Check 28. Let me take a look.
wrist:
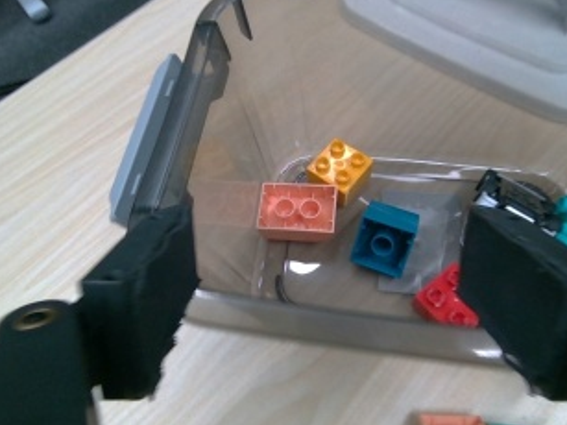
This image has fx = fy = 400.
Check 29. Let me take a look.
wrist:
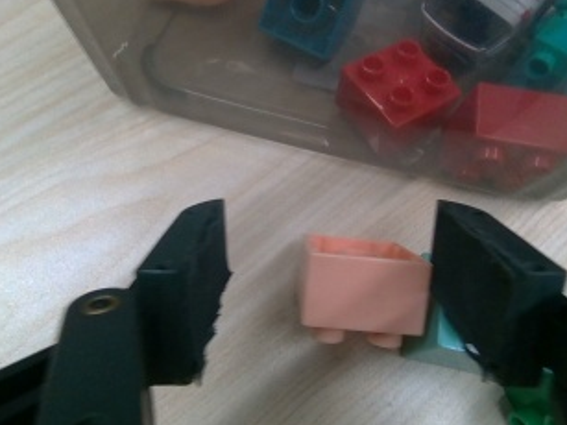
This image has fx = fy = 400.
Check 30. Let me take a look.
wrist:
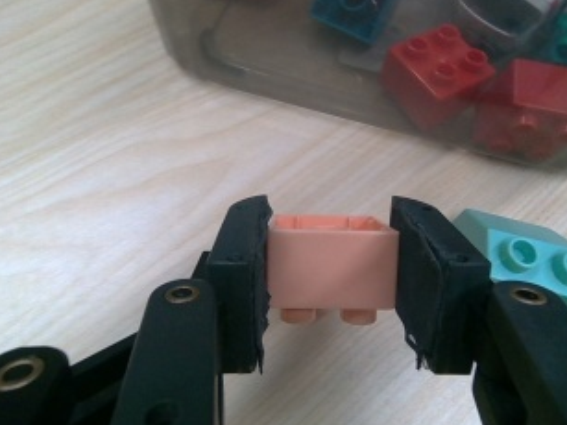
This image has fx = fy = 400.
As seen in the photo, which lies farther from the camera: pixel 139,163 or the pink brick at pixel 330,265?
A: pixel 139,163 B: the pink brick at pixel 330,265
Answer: A: pixel 139,163
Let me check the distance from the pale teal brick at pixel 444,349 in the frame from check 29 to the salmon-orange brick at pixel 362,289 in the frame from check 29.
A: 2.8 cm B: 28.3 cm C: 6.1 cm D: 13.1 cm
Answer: A: 2.8 cm
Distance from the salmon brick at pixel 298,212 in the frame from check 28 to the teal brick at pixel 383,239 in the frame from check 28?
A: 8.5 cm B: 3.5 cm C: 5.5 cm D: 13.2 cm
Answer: C: 5.5 cm
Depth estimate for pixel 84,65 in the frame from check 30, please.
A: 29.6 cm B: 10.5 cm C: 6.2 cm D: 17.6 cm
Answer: D: 17.6 cm
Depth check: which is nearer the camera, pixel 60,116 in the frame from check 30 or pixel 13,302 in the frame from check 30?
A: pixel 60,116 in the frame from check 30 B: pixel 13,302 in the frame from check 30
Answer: B: pixel 13,302 in the frame from check 30
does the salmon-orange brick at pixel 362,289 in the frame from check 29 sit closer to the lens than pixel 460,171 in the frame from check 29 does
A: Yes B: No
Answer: A: Yes
